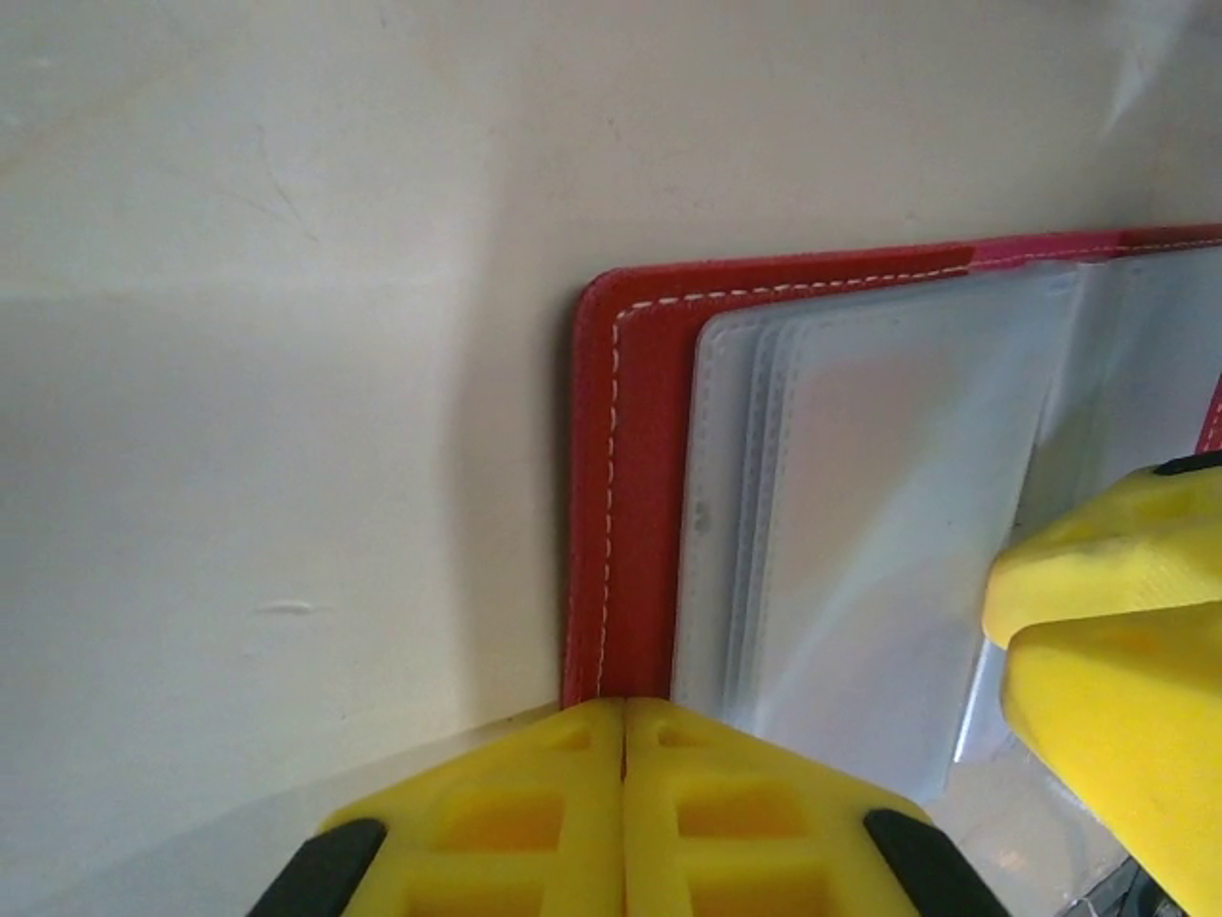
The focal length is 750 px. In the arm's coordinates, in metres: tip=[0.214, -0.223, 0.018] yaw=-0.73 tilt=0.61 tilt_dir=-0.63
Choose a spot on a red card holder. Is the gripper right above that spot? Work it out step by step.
Red card holder: pixel (642, 316)
Spot straight below the gripper: (608, 720)
Gap right in the picture ~ 0.002 m
Gap up in the picture ~ 0.053 m
Picture right, in the arm's axes = (cos(yaw), sin(yaw)) = (cos(-0.73), sin(-0.73)) = (0.745, -0.667)
Picture up, in the arm's axes = (-sin(yaw), cos(yaw)) = (0.667, 0.745)
Move = gap right * picture right + gap up * picture up = 0.002 * (0.745, -0.667) + 0.053 * (0.667, 0.745) = (0.037, 0.038) m
Target = tip + move = (0.214, -0.223) + (0.037, 0.038) = (0.251, -0.185) m
Length of the move = sqrt(0.037**2 + 0.038**2) = 0.053 m
Lined up (within 0.02 m)? 0.053 >= 0.02, so no
